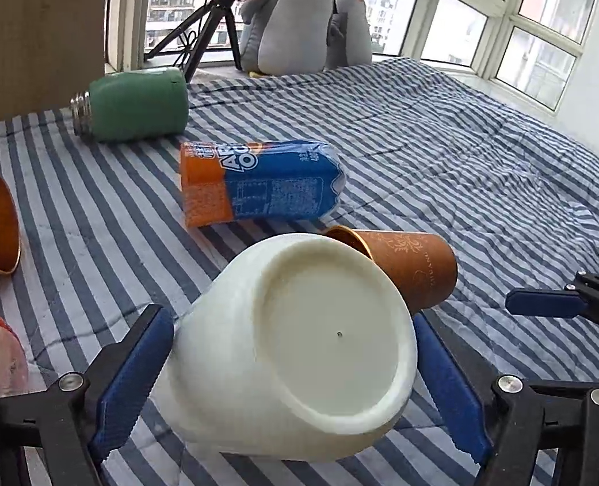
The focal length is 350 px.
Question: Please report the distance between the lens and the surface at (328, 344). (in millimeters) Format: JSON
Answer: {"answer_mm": 98}

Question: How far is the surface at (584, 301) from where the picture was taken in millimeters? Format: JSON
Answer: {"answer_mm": 179}

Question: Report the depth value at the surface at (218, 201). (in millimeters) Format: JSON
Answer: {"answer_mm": 240}

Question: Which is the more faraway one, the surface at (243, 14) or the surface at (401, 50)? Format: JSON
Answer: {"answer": "surface at (401, 50)"}

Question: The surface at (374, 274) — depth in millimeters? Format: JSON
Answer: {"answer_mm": 113}

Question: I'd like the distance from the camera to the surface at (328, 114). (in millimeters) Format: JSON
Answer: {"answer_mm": 495}

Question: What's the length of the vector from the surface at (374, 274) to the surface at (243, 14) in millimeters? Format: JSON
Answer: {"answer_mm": 611}

